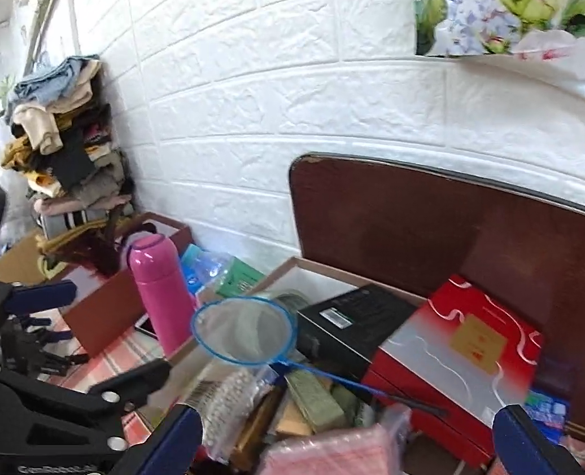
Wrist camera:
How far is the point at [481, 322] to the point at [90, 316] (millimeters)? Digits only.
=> 548
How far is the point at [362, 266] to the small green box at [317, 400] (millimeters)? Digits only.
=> 168
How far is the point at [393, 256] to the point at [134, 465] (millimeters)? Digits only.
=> 294
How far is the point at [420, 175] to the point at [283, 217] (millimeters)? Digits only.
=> 205
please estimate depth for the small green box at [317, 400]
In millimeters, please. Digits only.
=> 226
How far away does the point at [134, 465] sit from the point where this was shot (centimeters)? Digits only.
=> 6.8
